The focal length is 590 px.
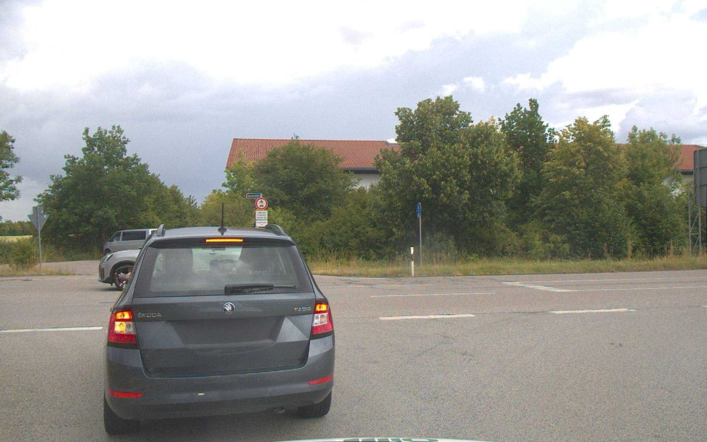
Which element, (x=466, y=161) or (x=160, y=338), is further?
(x=466, y=161)

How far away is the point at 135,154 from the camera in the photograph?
147 ft

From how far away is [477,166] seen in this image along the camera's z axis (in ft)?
98.1

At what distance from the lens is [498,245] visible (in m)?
33.6

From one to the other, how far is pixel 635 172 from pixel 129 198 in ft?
110

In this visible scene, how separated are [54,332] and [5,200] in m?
23.4

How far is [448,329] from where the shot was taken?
860 centimetres

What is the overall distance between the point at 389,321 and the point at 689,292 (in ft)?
25.6

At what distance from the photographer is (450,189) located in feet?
93.1

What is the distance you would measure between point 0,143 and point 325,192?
17.0m

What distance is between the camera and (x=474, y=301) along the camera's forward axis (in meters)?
12.0

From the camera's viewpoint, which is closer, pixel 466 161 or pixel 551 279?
pixel 551 279

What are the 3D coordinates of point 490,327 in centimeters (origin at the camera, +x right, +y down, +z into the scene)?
(193, 154, 874)

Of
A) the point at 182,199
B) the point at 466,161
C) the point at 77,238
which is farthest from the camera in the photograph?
the point at 182,199

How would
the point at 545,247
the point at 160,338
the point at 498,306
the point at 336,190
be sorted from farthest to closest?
the point at 336,190 > the point at 545,247 > the point at 498,306 > the point at 160,338

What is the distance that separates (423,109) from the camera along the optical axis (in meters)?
30.1

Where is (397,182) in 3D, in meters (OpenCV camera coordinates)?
(1.86, -1.65, 29.25)

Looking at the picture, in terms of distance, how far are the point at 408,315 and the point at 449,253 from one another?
67.0ft

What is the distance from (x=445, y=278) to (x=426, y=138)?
11782 mm

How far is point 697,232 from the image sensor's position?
1259 inches

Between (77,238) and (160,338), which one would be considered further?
(77,238)

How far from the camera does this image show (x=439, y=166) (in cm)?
2890

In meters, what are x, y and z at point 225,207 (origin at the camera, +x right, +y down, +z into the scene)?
(-7.79, -0.53, 34.74)
